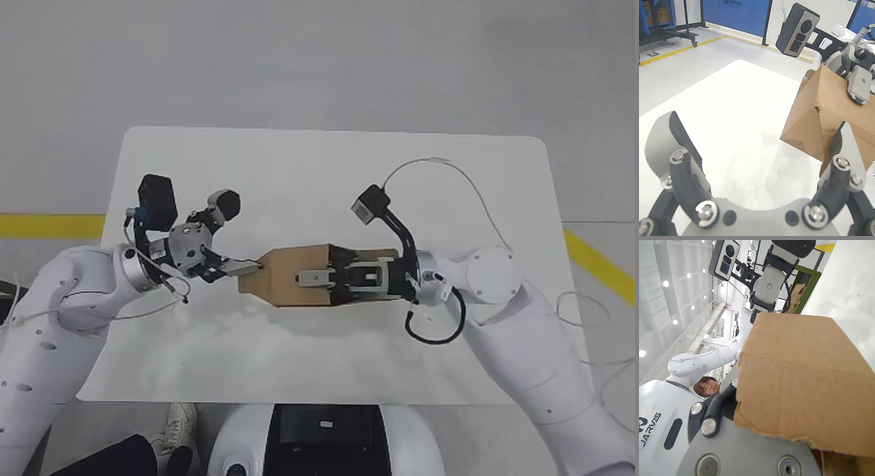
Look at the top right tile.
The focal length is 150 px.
The carton @ (835, 116) has a depth from the camera of 0.12 m.
In this image, the depth of the spot at pixel (729, 43) is roughly 2.78 m.
Of the spot at pixel (835, 15) and the spot at pixel (774, 37), nearest the camera position is the spot at pixel (835, 15).
